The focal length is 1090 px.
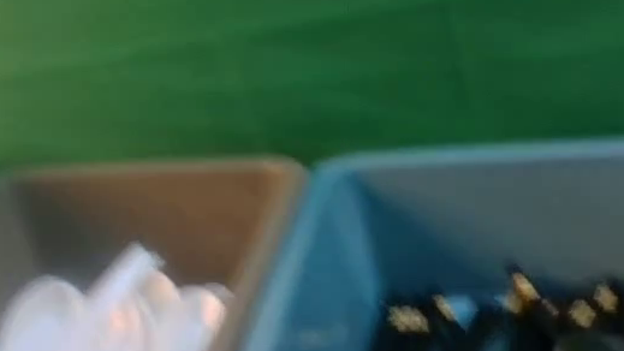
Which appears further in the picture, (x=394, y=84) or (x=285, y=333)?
(x=394, y=84)

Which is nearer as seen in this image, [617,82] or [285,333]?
[285,333]

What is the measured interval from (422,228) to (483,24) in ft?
0.423

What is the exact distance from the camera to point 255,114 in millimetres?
689

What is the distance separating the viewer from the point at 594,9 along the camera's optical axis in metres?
0.634

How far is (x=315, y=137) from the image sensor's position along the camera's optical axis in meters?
0.690

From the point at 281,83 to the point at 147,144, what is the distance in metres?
0.100

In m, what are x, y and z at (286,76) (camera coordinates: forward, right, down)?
(0.677, -0.016, -0.062)

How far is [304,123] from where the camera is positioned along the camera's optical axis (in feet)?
2.253

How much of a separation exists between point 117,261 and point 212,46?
6.10 inches

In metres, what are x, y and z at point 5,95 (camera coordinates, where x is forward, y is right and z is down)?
(0.709, -0.200, -0.052)

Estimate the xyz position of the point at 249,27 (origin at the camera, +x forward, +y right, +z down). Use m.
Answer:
(0.668, -0.039, -0.092)

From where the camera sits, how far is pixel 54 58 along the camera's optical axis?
0.694 metres

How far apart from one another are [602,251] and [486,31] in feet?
0.486

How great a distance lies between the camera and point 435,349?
61.0 centimetres

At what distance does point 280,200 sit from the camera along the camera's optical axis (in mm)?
615

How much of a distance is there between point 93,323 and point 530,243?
0.262 meters

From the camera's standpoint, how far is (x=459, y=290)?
2.217ft

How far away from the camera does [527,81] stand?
656mm

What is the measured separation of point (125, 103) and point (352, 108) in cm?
14.7
